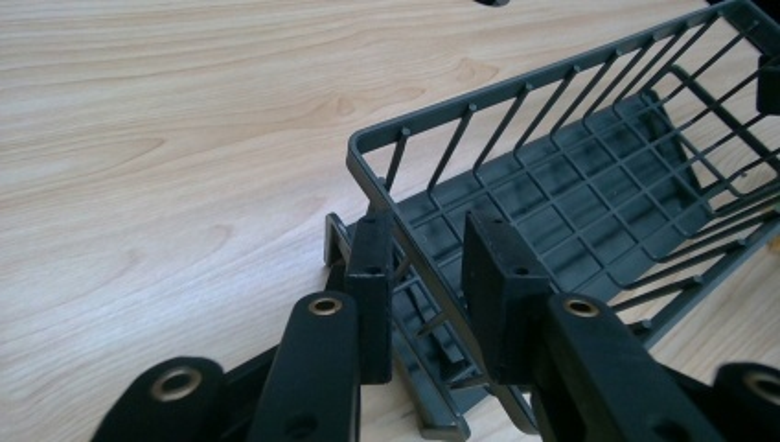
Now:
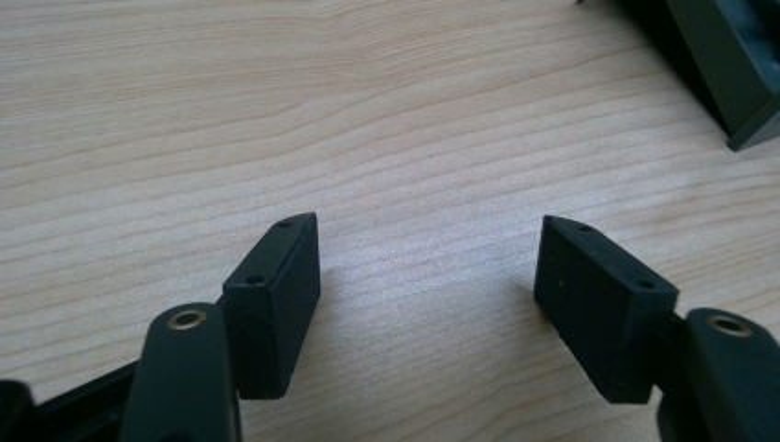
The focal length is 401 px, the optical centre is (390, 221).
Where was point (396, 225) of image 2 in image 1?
out of view
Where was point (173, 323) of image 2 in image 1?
on the gripper
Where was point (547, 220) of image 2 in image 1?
on the gripper
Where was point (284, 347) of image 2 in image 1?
on the gripper
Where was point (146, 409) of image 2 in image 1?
on the gripper
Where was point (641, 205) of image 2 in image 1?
out of view
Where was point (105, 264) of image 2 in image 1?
out of view
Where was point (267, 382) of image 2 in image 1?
on the gripper
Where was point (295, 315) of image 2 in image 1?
on the gripper
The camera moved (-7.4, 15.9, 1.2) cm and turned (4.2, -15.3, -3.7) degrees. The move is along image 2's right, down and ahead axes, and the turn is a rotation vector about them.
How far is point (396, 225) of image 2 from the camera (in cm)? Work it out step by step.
Match in image 1: out of view, so can't triangulate
Depth by eye ≈ 12.4 cm
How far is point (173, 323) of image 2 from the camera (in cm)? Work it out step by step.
Match in image 1: it moves with the camera, so can't triangulate
Depth by eye ≈ 6.4 cm
